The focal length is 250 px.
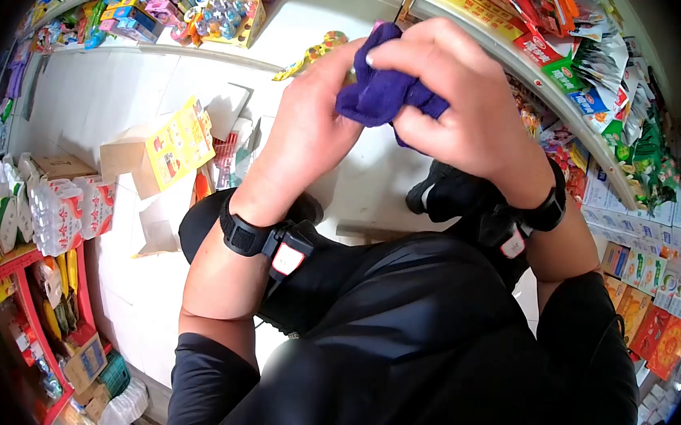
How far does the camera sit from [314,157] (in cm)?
19.2

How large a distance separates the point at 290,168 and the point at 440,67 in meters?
0.134

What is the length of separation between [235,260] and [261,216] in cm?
5.9

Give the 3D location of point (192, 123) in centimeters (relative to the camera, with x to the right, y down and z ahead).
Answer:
(-45.9, -27.2, 63.4)

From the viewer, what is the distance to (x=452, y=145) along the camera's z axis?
5.74 inches

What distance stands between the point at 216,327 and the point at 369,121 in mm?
258

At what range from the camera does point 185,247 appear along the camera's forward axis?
0.311m

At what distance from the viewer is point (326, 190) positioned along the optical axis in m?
0.827

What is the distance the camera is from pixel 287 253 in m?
0.231

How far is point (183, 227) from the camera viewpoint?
0.323 metres

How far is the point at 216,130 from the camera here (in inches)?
29.49

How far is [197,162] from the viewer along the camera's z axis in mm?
680

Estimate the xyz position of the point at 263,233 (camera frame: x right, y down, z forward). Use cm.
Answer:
(-7.3, 2.0, 22.6)

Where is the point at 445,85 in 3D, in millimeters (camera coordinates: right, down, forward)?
(57, -70, 114)

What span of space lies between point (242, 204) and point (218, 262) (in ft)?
0.229

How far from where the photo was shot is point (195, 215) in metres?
0.320

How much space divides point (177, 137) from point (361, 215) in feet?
2.252
